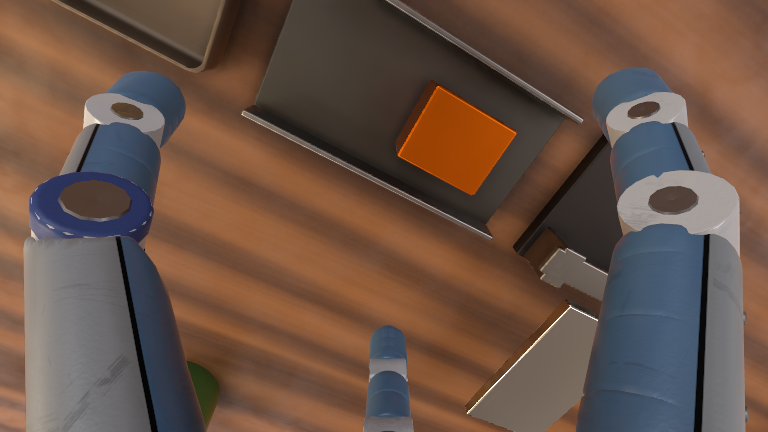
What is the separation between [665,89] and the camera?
0.09 m

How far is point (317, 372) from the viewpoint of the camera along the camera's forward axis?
1.256 ft

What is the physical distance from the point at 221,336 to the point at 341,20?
0.31m

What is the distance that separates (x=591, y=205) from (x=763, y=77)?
0.14 m

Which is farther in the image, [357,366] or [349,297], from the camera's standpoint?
[357,366]

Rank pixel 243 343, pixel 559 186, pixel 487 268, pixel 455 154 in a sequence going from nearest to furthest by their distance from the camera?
pixel 455 154 < pixel 559 186 < pixel 487 268 < pixel 243 343

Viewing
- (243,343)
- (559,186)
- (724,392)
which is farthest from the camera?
(243,343)

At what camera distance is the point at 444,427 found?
0.43m

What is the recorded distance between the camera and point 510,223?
308 millimetres

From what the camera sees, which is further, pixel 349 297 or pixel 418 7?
pixel 349 297

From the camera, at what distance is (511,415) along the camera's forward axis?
32.3 centimetres

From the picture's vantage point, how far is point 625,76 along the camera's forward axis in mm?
101

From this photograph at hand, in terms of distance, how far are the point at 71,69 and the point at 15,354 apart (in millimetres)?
312

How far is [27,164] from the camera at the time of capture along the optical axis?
0.915ft

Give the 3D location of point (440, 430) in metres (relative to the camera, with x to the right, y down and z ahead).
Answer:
(0.067, 0.256, 0.428)

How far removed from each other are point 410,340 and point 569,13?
0.31m

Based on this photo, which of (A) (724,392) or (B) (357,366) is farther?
(B) (357,366)

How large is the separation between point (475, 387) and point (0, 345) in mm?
491

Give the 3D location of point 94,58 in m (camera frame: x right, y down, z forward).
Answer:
(-0.199, -0.109, 0.247)

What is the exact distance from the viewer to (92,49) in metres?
0.24

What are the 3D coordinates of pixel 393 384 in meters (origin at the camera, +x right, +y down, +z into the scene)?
(0.004, 0.069, 0.147)

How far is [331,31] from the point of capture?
0.757 feet

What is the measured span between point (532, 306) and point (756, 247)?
20.2 cm
